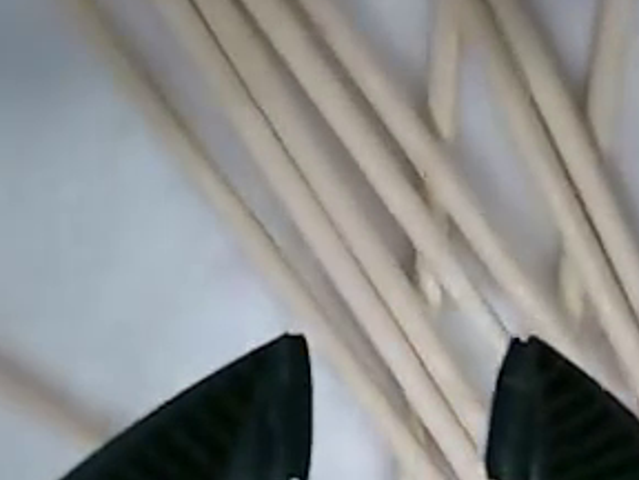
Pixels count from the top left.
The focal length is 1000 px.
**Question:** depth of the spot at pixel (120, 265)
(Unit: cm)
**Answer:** 18.2

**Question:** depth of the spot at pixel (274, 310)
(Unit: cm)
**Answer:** 18.5

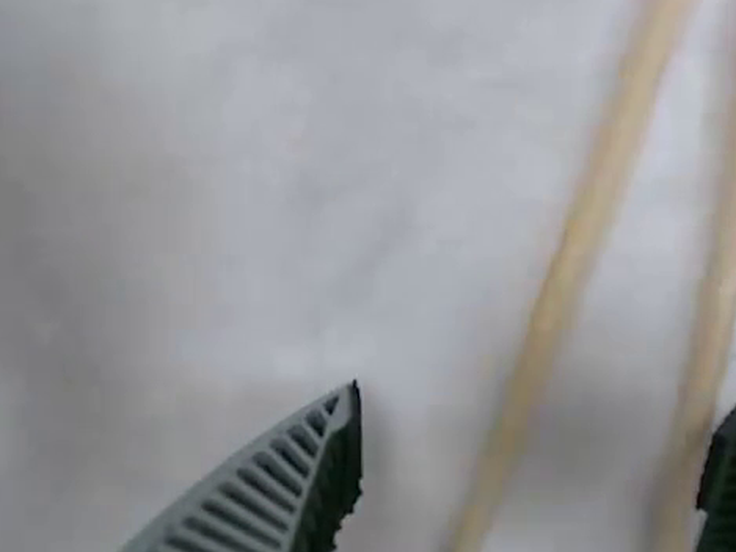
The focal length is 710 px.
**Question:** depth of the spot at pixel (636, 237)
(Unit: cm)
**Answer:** 11.6

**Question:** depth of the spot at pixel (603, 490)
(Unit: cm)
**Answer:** 13.6

